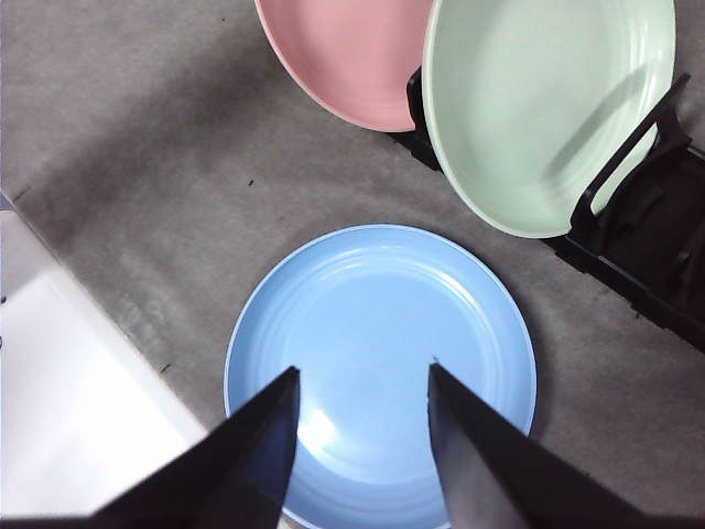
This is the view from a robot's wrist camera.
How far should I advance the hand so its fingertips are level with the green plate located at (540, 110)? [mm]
Estimated 235 mm.
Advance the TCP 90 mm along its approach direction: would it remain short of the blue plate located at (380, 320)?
Yes
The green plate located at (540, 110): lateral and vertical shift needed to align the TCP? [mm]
Move 116 mm right and 47 mm up.
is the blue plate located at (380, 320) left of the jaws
No
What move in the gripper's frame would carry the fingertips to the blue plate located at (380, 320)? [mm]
Shift 13 mm right, 91 mm down and 206 mm forward.
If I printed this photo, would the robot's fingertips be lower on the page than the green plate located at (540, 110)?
Yes.
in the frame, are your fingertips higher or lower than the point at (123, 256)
The fingertips are lower in the frame.
